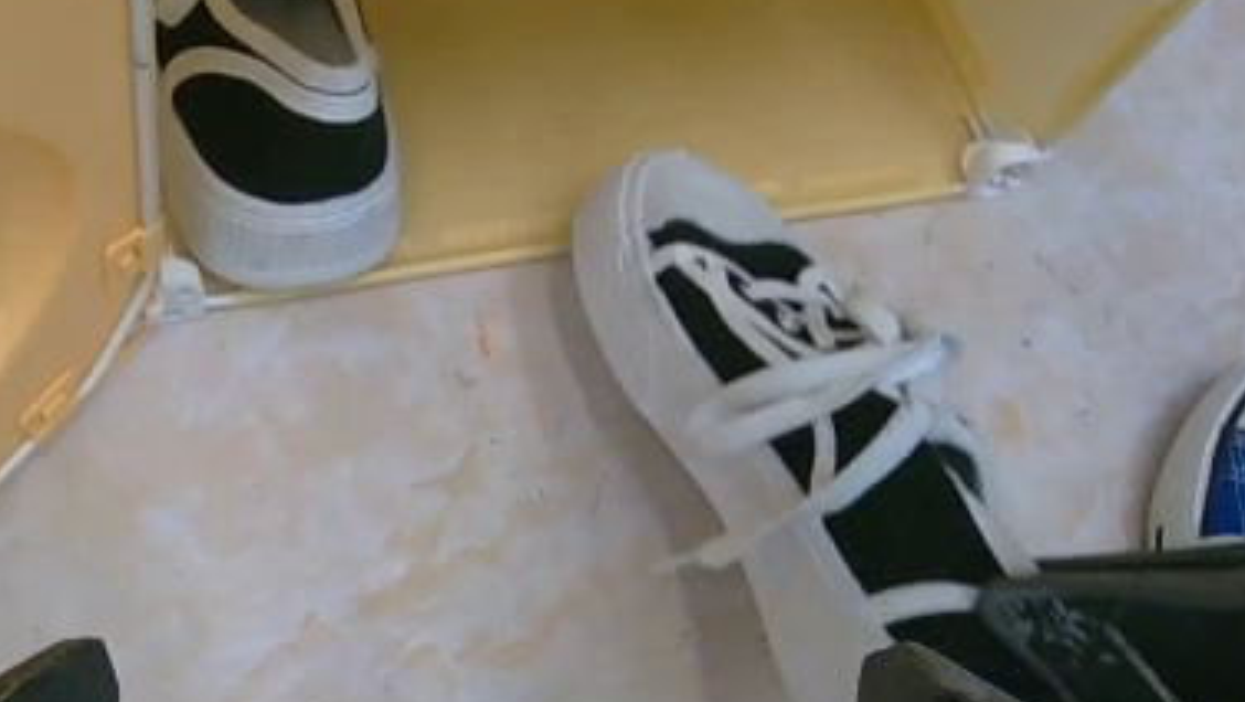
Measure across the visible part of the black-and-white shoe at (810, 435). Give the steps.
Actual size ≈ 7.9 cm
Edge pixels: (701, 482), (942, 379)
Size in the image = √((942 − 701)² + (482 − 379)²) = 262 px
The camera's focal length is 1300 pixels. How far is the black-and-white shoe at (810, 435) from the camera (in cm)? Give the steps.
Depth = focal length × actual size ÷ size in the image = 1300 × 7.9 ÷ 262 = 39.2 cm
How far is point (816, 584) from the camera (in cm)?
35.8
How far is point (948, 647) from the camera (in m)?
0.335
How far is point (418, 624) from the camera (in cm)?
40.8
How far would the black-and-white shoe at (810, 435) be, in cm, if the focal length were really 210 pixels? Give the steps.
Depth = focal length × actual size ÷ size in the image = 210 × 7.9 ÷ 262 = 6.3 cm
